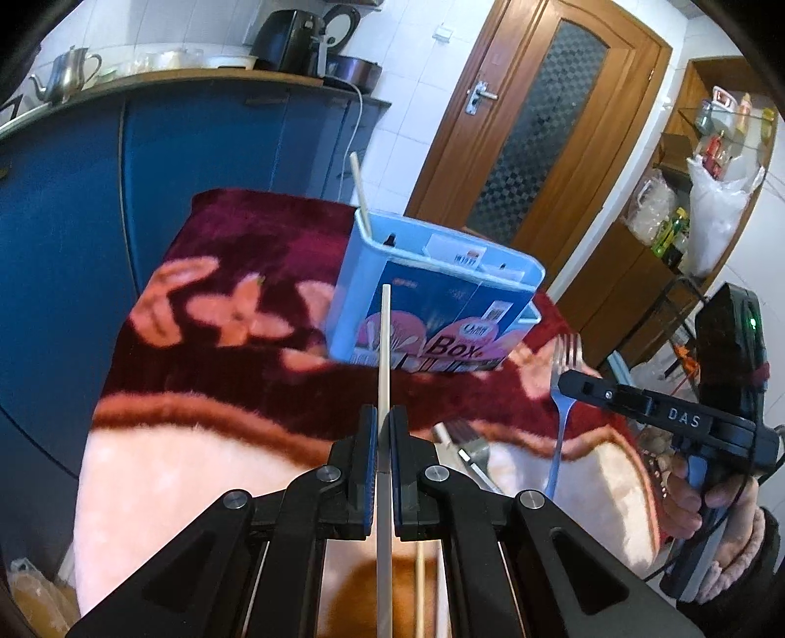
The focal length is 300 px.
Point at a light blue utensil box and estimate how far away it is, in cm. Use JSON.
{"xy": [461, 311], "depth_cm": 21.4}
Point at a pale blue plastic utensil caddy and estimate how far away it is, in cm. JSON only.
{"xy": [366, 257], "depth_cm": 18.6}
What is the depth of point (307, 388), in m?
0.22
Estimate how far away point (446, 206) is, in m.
1.37
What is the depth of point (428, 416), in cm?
23.7
